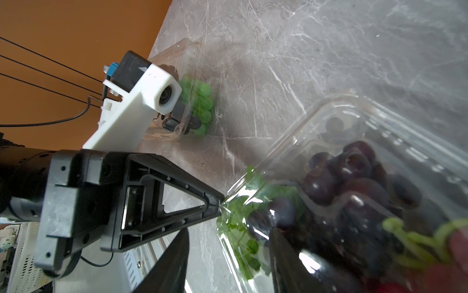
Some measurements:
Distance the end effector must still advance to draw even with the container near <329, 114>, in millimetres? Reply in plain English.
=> The approach-axis offset between the TCP and the container near <329, 114> is 91 mm.
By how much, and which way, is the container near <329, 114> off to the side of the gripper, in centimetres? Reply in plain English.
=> The left-right offset of the container near <329, 114> with respect to the end effector is 9.5 cm to the right.
